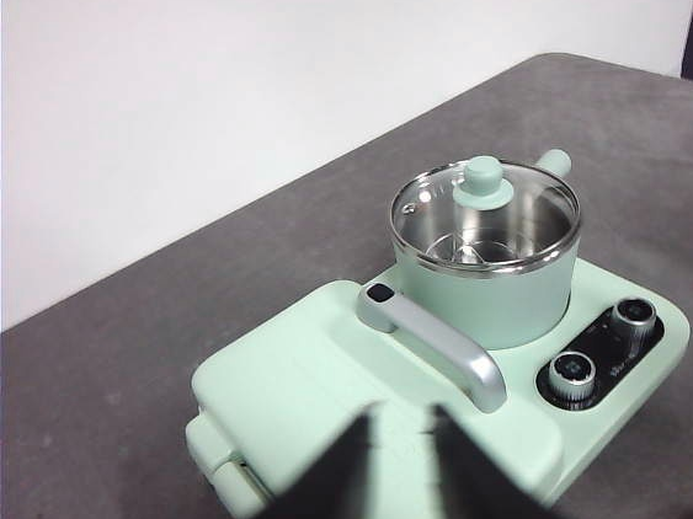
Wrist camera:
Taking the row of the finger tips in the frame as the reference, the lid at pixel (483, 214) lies above it.
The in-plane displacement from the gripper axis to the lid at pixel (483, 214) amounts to 6.5cm right and 3.3cm down.
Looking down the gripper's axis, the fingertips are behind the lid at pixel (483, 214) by 34.6cm.
